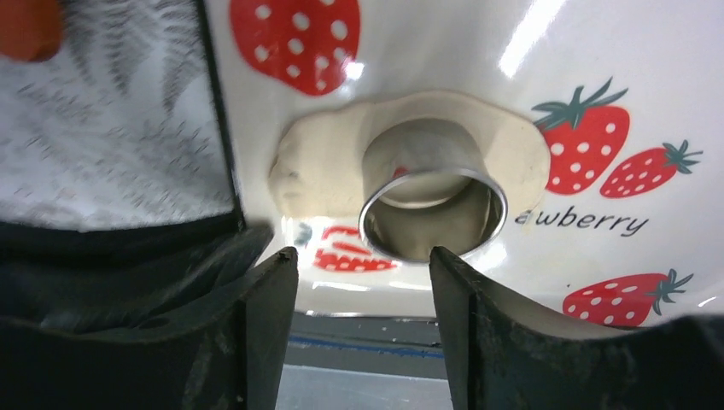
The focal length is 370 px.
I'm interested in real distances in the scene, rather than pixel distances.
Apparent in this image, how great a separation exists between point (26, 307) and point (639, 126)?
0.751ft

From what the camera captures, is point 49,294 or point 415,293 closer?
point 49,294

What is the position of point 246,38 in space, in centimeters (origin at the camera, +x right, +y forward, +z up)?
(-4.4, 13.5, 6.3)

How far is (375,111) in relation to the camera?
0.16 m

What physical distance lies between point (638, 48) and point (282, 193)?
6.31 inches

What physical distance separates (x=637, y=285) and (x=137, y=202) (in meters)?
0.33

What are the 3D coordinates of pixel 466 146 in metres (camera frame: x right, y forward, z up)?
(0.042, 0.152, 0.026)

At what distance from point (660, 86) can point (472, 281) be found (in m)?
0.13

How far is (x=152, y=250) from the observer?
0.485 feet

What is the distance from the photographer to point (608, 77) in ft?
0.48

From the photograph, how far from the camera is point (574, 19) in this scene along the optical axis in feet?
0.43

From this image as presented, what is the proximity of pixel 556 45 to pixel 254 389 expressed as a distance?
155mm

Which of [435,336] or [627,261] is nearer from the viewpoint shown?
[627,261]

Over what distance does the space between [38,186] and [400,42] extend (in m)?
0.20

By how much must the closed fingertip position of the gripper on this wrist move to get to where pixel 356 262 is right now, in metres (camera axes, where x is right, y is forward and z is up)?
(-0.005, 0.091, -0.016)

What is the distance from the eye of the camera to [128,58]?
0.469ft

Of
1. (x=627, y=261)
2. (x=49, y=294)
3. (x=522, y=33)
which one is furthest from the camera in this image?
(x=627, y=261)

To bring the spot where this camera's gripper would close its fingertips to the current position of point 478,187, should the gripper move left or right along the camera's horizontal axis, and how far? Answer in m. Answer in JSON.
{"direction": "right", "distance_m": 0.053}

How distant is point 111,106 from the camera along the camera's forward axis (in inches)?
6.23

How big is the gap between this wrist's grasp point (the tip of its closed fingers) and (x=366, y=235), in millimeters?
9

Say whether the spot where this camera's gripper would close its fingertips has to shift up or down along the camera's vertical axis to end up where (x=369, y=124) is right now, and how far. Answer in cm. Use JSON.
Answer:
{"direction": "up", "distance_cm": 5.5}

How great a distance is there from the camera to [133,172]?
0.19 meters

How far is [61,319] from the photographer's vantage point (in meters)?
0.09

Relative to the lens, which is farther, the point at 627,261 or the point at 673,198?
the point at 627,261

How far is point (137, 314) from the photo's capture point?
0.12 m

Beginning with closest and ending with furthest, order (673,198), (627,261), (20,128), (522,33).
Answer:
1. (522,33)
2. (20,128)
3. (673,198)
4. (627,261)

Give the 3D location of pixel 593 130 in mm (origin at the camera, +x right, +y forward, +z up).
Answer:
(104, 166, 36)
